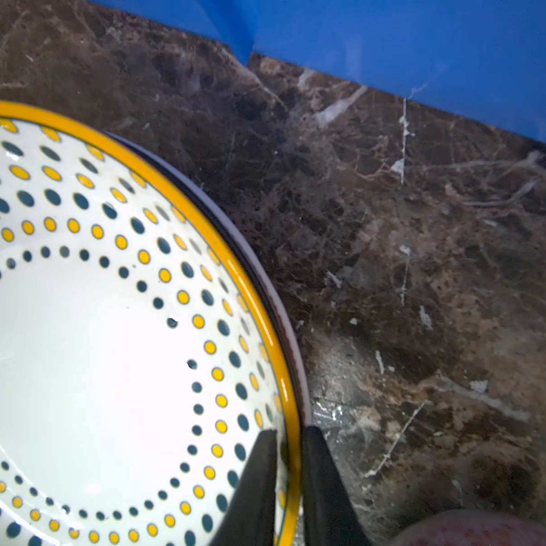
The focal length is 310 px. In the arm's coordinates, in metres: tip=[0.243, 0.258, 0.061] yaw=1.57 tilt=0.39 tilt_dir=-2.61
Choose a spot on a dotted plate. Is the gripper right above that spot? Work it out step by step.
Dotted plate: at (73, 385)
Going straight down, the gripper lands at: (286, 445)
Gap right in the image ~ -0.102 m
Gap up in the image ~ -0.003 m
Image right, in the arm's axes = (cos(yaw), sin(yaw)) = (cos(1.57), sin(1.57)) = (0.001, 1.000)
Image up, in the arm's axes = (-sin(yaw), cos(yaw)) = (-1.000, 0.001)
Move = gap right * image right + gap up * image up = -0.102 * (0.001, 1.000) + (-0.003) * (-1.000, 0.001) = (0.003, -0.102) m
Goal = tip + move = (0.243, 0.258) + (0.003, -0.102) = (0.246, 0.156) m
Distance to move = sqrt(0.003**2 + (-0.102)**2) = 0.102 m
Lined up (within 0.02 m)? 0.102 >= 0.02, so no
